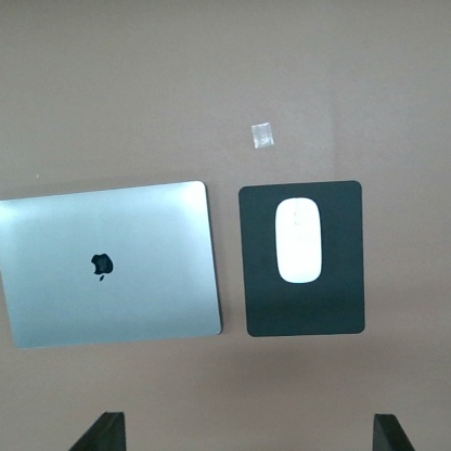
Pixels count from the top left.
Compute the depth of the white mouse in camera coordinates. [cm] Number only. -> 56
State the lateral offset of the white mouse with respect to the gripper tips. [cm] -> 4 right
